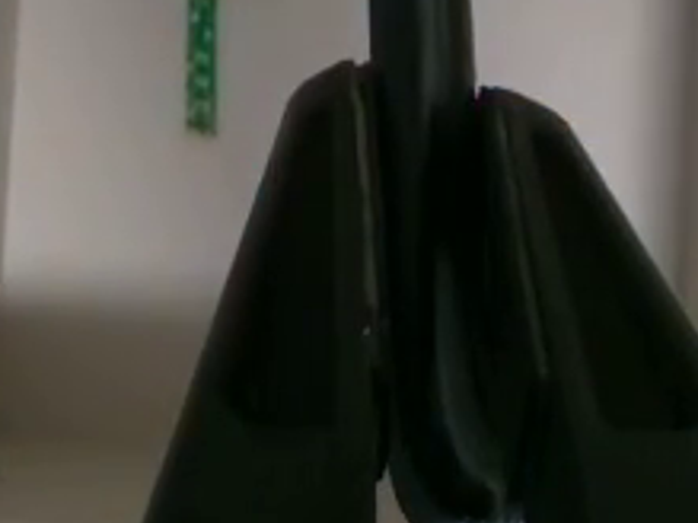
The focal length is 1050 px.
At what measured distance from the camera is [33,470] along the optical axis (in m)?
0.447

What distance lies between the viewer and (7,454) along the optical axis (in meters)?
0.464

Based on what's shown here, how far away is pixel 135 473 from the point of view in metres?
0.453

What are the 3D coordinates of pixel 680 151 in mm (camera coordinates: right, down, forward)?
(149, -50, 467)

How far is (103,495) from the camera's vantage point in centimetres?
42.1

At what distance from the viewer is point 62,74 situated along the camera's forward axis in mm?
490

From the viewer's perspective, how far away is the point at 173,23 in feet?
1.614

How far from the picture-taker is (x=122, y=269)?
50.0 centimetres

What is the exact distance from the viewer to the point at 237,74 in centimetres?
49.3

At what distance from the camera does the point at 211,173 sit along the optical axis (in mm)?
498

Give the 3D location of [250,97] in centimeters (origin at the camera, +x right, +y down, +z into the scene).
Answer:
(-4.7, -7.9, 49.4)

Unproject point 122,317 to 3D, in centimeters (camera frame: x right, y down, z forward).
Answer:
(-10.7, 2.5, 50.0)
